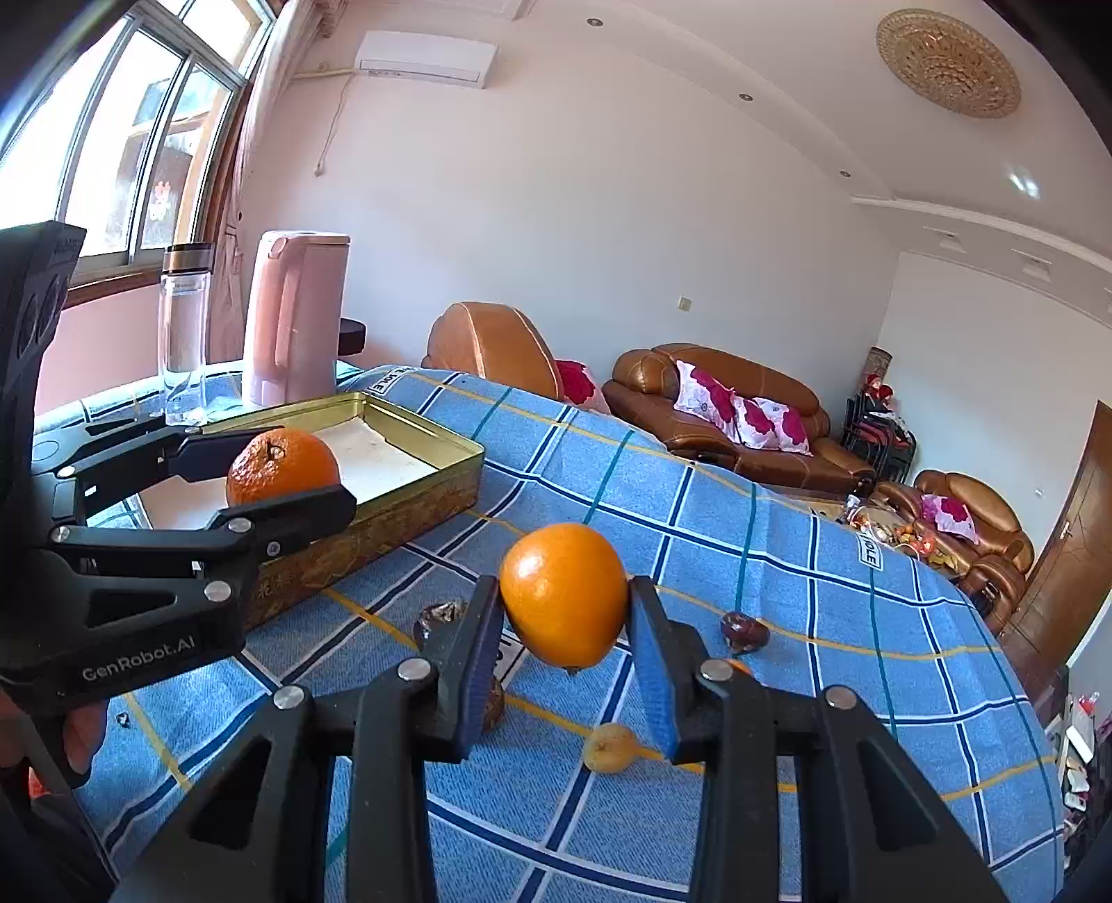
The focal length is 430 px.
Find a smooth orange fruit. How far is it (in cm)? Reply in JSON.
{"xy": [565, 594], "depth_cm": 10.1}
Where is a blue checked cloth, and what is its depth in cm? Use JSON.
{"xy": [522, 822], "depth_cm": 14.4}
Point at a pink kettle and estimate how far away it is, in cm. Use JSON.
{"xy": [299, 267], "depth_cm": 35.8}
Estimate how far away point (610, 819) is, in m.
0.152
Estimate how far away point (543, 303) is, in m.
2.437
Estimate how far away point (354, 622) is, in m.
0.223
